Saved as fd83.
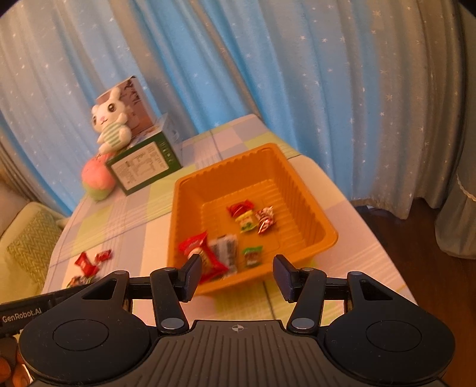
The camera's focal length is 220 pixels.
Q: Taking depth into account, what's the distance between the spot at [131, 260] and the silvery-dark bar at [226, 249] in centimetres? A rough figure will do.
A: Roughly 22 cm
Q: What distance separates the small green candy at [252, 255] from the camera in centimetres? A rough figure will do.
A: Roughly 31 cm
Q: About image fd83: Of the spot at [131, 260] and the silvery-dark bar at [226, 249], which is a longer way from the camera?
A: The spot at [131, 260]
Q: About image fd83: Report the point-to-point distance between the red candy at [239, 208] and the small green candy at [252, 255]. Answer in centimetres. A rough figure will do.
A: Roughly 11 cm
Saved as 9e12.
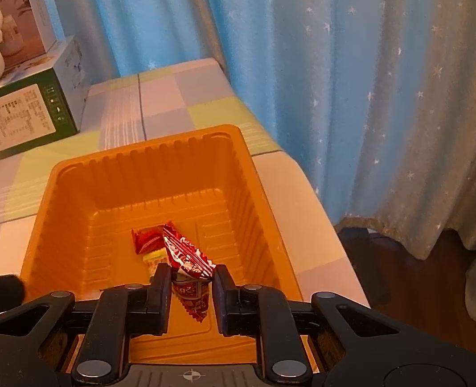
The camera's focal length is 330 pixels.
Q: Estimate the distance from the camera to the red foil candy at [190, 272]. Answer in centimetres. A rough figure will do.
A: Roughly 13 cm
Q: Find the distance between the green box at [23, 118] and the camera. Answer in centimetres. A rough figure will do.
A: Roughly 46 cm
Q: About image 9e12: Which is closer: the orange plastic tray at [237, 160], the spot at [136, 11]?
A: The orange plastic tray at [237, 160]
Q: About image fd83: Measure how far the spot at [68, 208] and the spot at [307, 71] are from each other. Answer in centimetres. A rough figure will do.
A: Roughly 167 cm
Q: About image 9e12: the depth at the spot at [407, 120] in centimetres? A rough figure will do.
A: Roughly 87 cm
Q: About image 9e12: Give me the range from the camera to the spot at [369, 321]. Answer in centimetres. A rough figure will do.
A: Roughly 8 cm
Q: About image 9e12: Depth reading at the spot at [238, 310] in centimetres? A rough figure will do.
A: Roughly 10 cm
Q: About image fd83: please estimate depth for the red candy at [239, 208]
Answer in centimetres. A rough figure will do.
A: Roughly 39 cm
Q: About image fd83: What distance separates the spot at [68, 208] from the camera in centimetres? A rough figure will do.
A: Roughly 129 cm
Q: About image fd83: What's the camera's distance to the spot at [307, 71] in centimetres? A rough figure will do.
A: Roughly 67 cm
